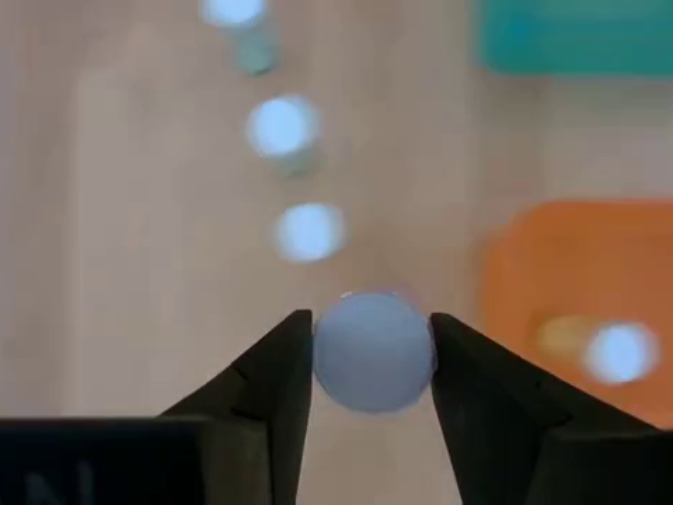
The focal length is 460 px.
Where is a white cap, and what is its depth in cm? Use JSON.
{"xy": [283, 117], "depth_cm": 20.7}
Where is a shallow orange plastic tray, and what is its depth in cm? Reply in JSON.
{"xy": [661, 264], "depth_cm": 27.1}
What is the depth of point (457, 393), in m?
0.09
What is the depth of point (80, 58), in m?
0.27
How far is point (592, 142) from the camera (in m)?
0.27
